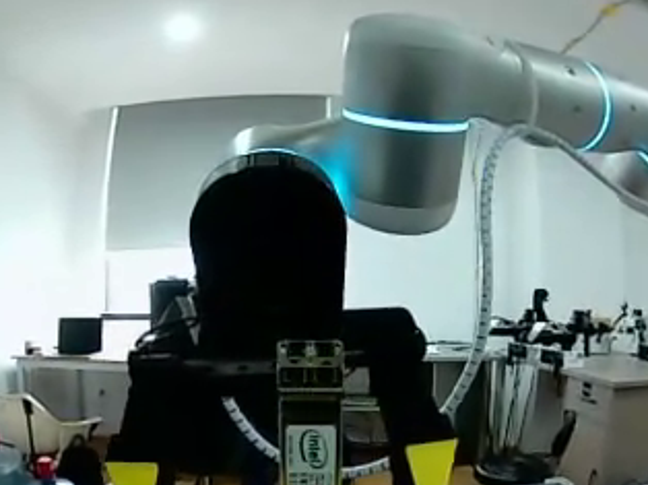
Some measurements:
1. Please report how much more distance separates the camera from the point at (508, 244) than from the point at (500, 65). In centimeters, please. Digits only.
271
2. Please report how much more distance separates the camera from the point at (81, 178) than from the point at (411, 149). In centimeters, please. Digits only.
266
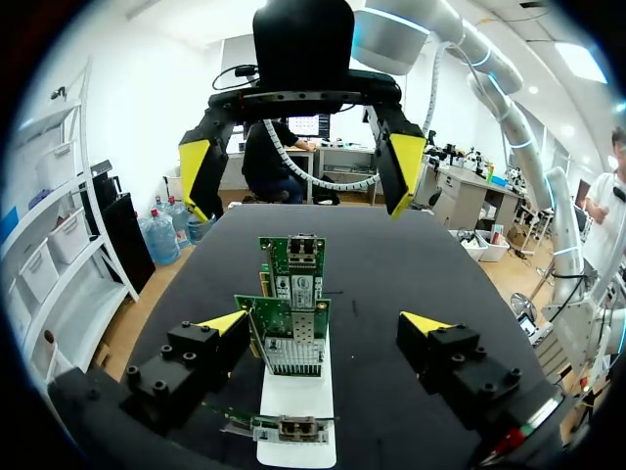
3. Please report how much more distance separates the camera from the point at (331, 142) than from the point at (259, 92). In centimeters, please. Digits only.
223
